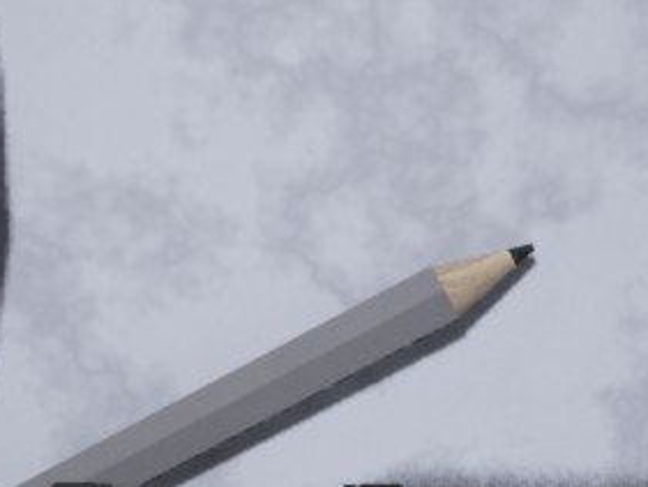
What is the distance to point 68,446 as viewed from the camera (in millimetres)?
133

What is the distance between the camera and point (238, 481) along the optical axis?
138 millimetres

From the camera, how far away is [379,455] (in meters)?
0.139

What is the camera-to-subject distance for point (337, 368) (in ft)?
0.409

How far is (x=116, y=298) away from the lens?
12.7 centimetres

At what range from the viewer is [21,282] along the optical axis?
12.5 centimetres

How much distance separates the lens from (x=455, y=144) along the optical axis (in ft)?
0.414

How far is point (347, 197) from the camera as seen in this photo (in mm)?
127

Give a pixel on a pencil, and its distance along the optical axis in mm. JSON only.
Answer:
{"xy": [169, 435], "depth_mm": 125}
